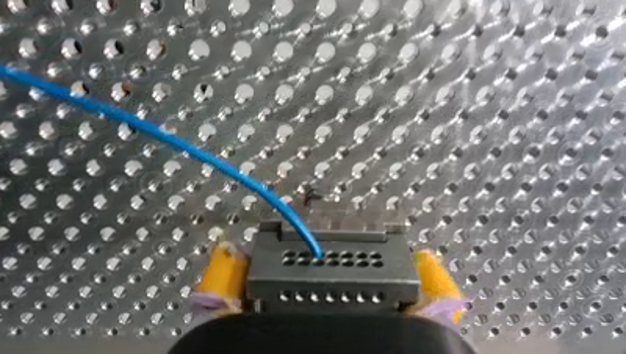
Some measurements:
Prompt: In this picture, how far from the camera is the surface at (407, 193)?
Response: Depth: 258 mm.

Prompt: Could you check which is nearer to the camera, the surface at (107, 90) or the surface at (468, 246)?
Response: The surface at (107, 90) is nearer the lens.

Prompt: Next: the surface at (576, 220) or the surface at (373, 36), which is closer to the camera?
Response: The surface at (373, 36) is the nearer one.

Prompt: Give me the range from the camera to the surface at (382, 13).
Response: Somewhere near 222 mm.

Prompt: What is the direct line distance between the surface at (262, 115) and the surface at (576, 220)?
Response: Best guess: 185 mm.

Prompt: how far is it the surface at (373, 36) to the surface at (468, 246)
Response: About 131 mm.

